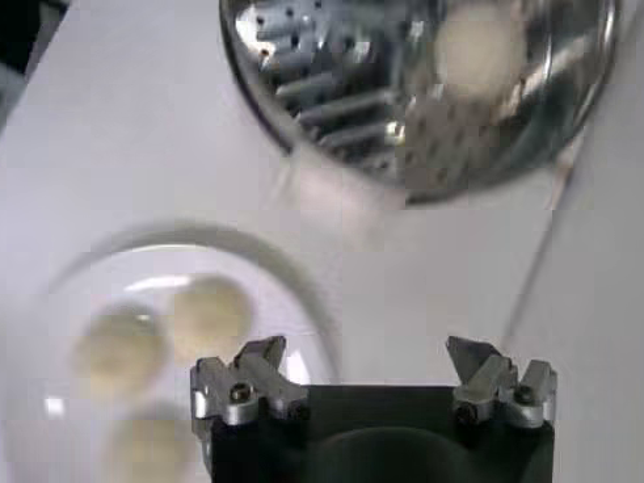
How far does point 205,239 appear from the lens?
46.4 cm

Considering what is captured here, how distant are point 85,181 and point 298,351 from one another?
0.280 metres

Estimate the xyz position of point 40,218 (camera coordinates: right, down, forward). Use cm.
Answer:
(-27.9, -2.3, 44.1)

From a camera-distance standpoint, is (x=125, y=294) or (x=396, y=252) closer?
(x=125, y=294)

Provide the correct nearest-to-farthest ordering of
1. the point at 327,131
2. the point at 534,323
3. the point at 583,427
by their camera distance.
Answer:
the point at 327,131 → the point at 583,427 → the point at 534,323

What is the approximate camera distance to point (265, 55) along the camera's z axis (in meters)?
0.334

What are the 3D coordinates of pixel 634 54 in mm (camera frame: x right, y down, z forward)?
(400, -239, 523)

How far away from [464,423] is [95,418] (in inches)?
16.78

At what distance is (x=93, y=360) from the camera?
44.3 cm

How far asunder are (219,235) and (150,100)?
157 mm

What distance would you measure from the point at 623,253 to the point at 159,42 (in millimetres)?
548

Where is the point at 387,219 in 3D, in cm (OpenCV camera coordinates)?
(7.6, -2.5, 49.4)

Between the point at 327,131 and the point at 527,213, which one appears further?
the point at 527,213

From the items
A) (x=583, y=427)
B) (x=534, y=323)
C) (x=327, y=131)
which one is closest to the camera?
(x=327, y=131)

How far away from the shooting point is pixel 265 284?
0.457m

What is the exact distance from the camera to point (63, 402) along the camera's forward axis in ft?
1.442

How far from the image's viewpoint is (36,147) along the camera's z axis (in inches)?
17.38

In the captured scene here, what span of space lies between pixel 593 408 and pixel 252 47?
1.521 ft

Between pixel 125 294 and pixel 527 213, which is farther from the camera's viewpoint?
pixel 527 213

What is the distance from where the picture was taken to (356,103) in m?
0.349

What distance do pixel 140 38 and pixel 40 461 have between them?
0.436 meters

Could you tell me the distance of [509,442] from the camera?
132 mm

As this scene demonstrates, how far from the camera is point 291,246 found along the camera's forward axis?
47.8 cm
